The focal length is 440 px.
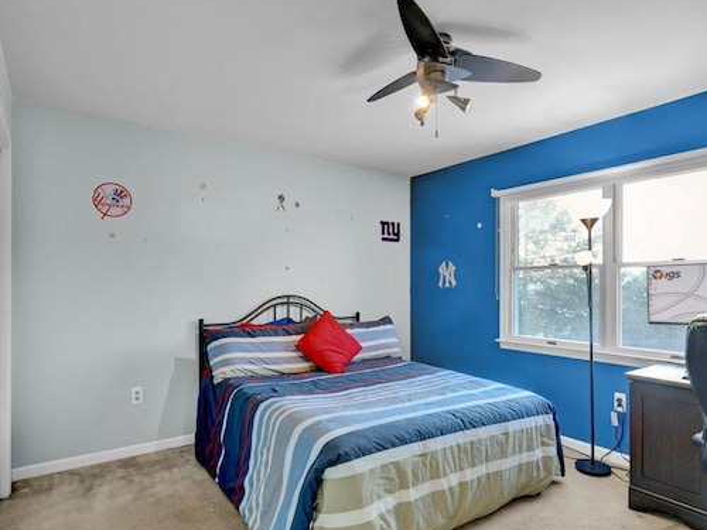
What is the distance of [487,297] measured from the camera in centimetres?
407

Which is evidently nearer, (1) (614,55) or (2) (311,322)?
(1) (614,55)

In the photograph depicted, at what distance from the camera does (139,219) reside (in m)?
3.38

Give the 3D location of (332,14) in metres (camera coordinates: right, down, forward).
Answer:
(-0.09, -1.12, 2.01)

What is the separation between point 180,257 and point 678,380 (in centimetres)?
339

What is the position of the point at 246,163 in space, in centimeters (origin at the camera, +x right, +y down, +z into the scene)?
(-92, -88, 387)

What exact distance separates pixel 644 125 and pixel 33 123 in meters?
4.12

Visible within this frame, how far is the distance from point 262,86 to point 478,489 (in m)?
2.59

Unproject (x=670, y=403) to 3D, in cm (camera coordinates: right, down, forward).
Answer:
(172, 75, 236)

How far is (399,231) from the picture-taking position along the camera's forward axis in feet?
16.0

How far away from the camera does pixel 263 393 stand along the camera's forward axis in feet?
8.84

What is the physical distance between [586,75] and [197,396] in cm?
351

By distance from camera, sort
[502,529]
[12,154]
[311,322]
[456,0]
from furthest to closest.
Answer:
[311,322], [12,154], [502,529], [456,0]

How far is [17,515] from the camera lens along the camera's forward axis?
2.45 meters

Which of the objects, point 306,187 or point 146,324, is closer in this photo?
point 146,324

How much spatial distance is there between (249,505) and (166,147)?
264cm

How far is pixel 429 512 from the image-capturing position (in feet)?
6.84

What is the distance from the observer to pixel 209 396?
3.17 metres

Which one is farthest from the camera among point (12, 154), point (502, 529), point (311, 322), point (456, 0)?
point (311, 322)

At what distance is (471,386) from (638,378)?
0.94 metres

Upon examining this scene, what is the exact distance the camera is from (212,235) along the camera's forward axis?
3697 mm

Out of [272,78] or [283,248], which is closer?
[272,78]

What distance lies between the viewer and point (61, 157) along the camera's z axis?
10.2ft
